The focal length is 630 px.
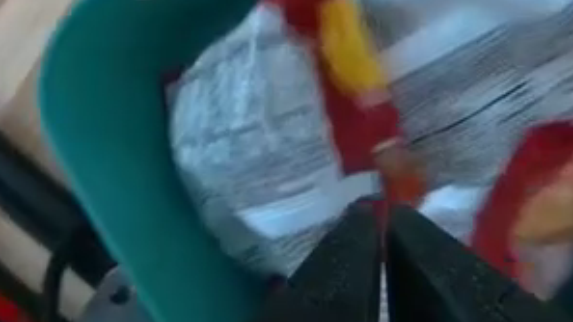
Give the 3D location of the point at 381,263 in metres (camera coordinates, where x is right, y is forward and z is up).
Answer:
(0.013, 0.085, -0.014)

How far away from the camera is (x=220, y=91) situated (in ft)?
0.608

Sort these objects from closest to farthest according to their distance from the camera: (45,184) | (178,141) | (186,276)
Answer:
(178,141) < (186,276) < (45,184)

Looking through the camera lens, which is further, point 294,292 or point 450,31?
point 450,31

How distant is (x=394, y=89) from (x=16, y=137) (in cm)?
20.3

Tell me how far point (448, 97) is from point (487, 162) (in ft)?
0.076

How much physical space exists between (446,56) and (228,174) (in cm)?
7.2

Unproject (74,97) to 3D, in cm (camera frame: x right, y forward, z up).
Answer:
(-7.1, 21.3, 2.2)

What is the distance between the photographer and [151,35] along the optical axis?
22.6cm

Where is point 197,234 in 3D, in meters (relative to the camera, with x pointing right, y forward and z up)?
(-0.032, 0.234, -0.027)

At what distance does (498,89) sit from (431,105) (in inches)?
0.80

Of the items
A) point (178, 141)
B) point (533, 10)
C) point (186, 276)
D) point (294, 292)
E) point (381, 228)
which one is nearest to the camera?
point (294, 292)

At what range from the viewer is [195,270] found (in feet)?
0.751

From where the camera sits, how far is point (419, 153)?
0.193 metres

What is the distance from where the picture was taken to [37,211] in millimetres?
295

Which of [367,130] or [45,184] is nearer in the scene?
[367,130]

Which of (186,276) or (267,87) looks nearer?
(267,87)

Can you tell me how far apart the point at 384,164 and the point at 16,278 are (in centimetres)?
21.7

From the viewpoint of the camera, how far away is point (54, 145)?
0.212 m

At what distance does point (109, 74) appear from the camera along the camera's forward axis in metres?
0.219

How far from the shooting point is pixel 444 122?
7.39 inches

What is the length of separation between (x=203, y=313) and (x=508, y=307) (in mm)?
170

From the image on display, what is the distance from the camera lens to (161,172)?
23.2 cm
